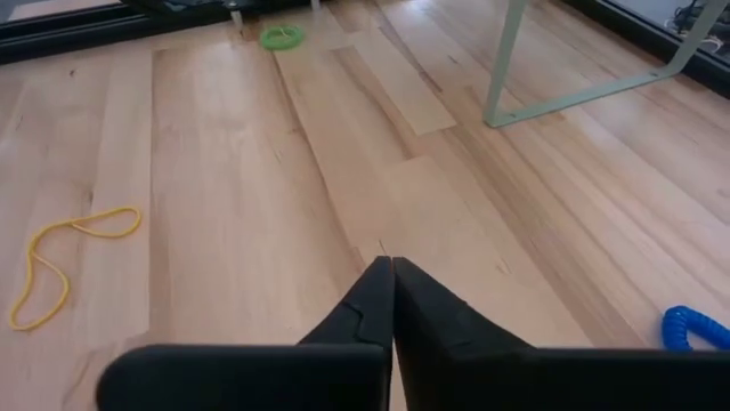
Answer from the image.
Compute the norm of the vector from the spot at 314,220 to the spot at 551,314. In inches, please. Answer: 6.7in
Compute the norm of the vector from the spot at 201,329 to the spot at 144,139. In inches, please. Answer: 8.3in
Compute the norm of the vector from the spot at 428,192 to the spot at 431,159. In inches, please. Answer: 1.5in
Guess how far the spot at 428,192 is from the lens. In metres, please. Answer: 0.292m
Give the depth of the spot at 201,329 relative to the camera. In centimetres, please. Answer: 22.9cm
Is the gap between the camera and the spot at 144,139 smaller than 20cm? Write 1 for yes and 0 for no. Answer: 0
